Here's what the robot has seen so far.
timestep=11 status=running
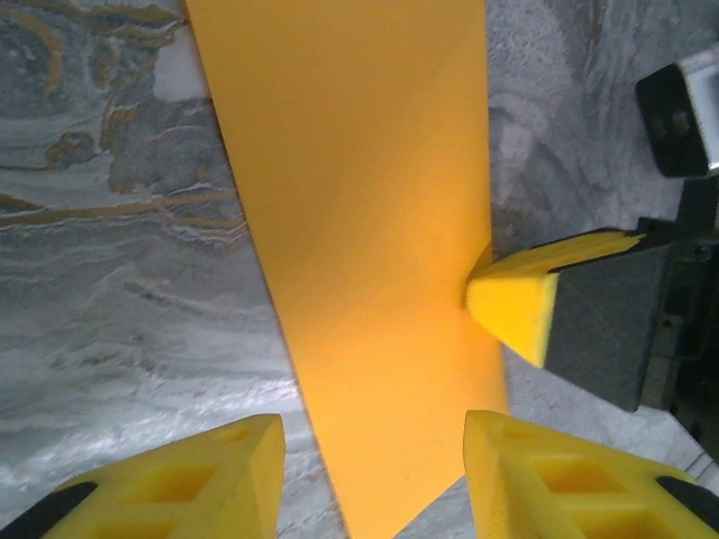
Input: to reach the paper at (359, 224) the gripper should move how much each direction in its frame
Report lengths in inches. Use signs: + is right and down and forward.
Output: [-0.1, -0.9, 2.7]
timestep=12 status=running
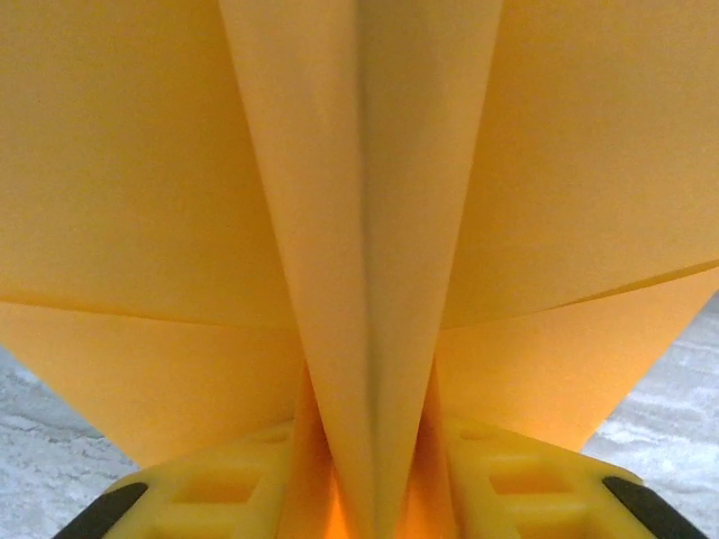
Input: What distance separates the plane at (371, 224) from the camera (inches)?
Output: 2.3
